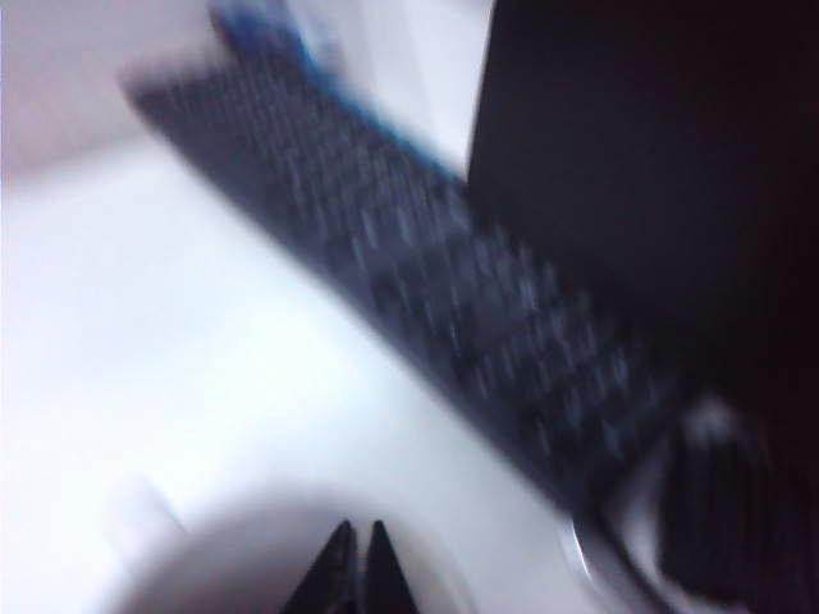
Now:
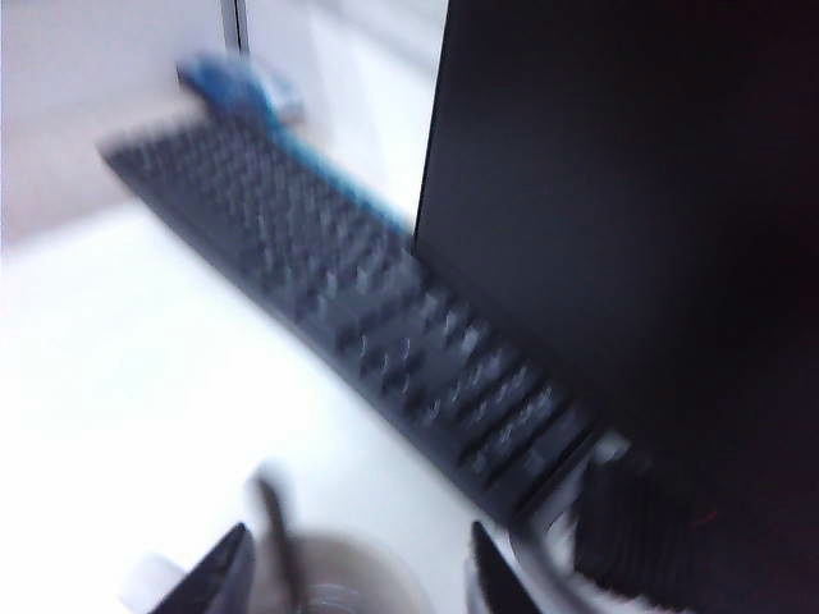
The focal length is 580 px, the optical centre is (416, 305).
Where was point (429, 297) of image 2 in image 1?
[480, 243]
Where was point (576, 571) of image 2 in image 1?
[662, 571]
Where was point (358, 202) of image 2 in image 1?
[400, 140]
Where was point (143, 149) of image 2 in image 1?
[167, 80]
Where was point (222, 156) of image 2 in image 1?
[250, 90]
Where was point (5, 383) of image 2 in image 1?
[4, 329]
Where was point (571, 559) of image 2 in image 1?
[656, 556]
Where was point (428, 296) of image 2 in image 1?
[479, 242]
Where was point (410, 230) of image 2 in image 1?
[458, 171]
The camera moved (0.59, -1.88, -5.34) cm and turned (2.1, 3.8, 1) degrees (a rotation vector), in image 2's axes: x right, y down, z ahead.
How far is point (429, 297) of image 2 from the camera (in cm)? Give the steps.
In image 1: (480, 243)
Lens distortion: small
Without the rotation = (480, 243) rotated by (-2.1, -3.8, -1) degrees = (440, 264)
Parallax in y = 264 - 297 = -33 px
Pixels from centre = 264 - 305 = -41 px
Depth = (focal length * move down - pixels from centre * move ahead) / parallax = (580 * (-1.88) - (-41) * (-5.34)) / (-33) = (-1090.4 - 218.94) / (-33) = -1309.34 / (-33) = 39.7 cm
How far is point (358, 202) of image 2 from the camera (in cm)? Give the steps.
In image 1: (400, 140)
Lens distortion: small
Without the rotation = (400, 140) rotated by (-2.1, -3.8, -1) degrees = (359, 163)
Parallax in y = 163 - 202 = -39 px
Pixels from centre = 163 - 305 = -142 px
Depth = (focal length * move down - pixels from centre * move ahead) / parallax = (580 * (-1.88) - (-142) * (-5.34)) / (-39) = (-1090.4 - 758.28) / (-39) = -1848.68 / (-39) = 47.4 cm
